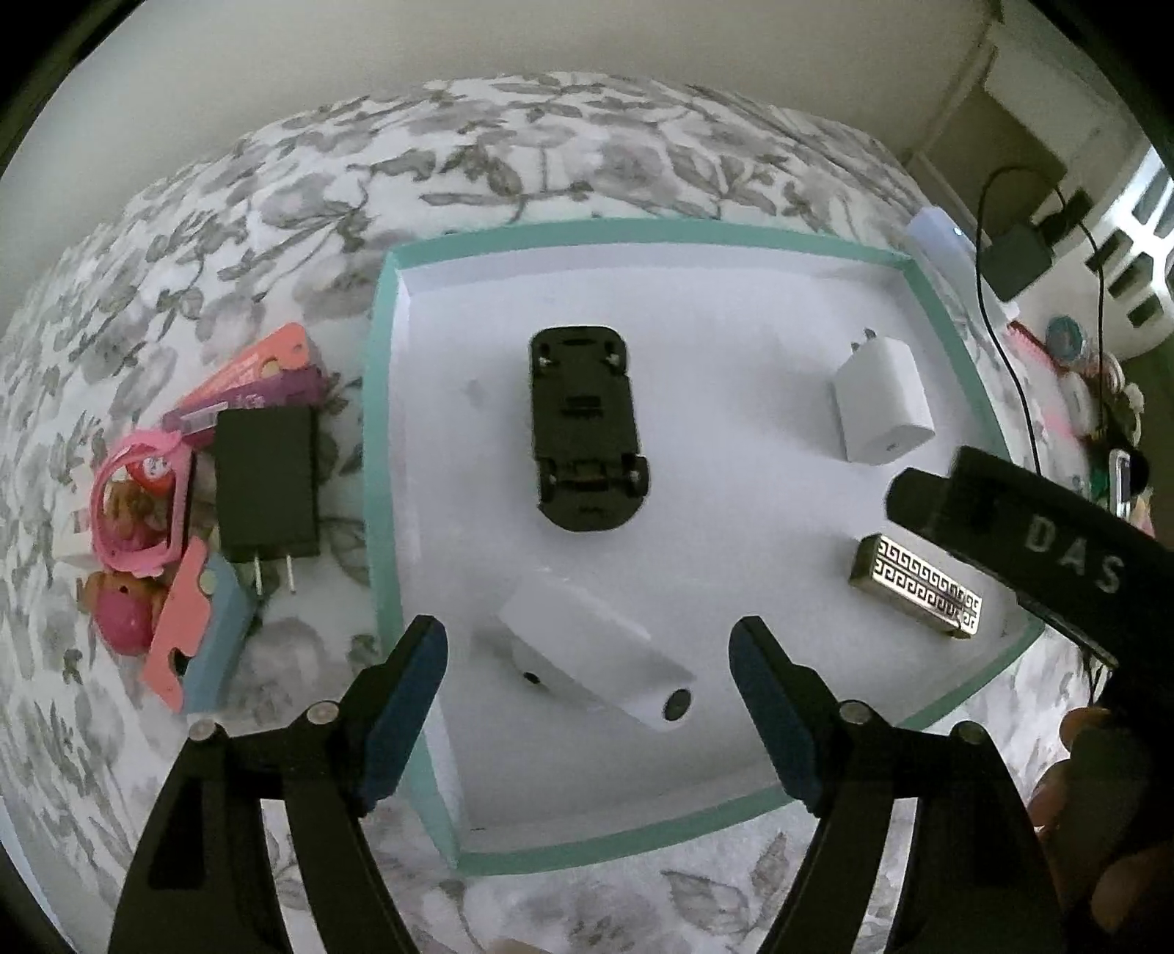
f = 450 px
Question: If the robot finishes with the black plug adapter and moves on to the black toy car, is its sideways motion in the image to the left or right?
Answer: Right.

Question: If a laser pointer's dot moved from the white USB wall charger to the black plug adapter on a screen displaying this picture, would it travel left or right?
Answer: Left.

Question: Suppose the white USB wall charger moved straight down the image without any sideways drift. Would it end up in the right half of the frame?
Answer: Yes.

